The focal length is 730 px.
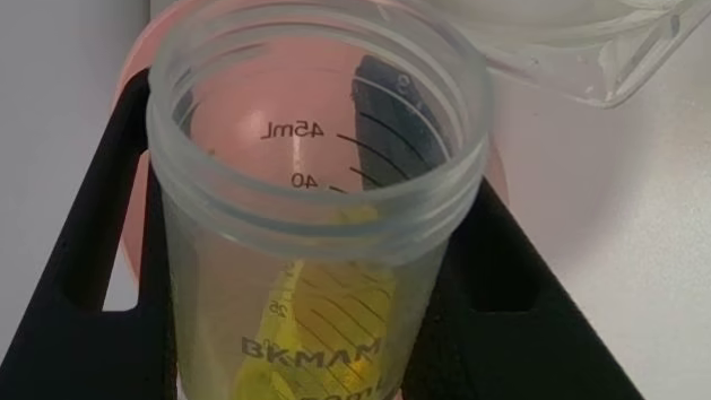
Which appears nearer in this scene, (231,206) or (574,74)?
(231,206)

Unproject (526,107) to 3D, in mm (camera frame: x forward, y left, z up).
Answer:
(262, -56, 32)

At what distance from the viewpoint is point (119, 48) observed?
0.331 m

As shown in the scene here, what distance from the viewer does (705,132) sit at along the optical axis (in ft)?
0.762

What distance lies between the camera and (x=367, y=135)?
0.117m

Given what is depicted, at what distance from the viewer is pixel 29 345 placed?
2.80 inches

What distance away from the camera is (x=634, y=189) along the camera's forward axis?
0.822 ft

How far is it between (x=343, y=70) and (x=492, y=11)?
0.149m

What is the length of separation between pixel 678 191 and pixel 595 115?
32mm

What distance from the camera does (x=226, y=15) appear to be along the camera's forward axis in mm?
108

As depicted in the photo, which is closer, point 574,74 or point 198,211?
point 198,211

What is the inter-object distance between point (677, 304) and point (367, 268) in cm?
19.9

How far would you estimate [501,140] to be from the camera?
0.270 meters

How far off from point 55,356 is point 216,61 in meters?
0.054

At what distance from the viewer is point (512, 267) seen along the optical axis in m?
0.093

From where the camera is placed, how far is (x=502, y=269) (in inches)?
3.70

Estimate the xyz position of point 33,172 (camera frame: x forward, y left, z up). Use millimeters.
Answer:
(310, 144, 11)

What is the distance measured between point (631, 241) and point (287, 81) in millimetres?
172

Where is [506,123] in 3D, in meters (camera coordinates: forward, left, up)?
(0.266, -0.051, 0.027)

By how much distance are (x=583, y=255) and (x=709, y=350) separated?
0.043 metres
